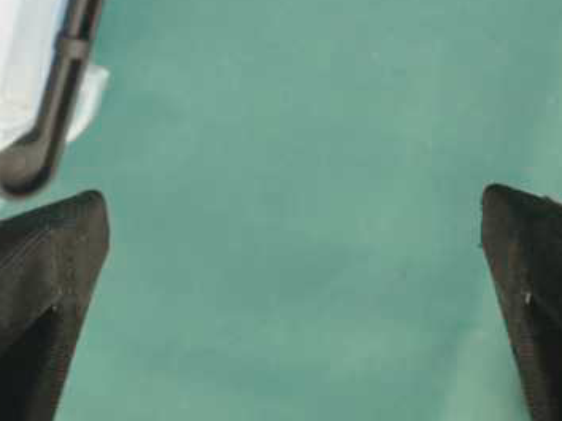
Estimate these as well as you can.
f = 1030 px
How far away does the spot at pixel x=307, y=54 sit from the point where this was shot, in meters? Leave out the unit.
0.384
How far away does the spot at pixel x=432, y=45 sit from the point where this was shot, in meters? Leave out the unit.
0.378
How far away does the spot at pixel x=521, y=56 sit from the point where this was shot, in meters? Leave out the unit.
0.376
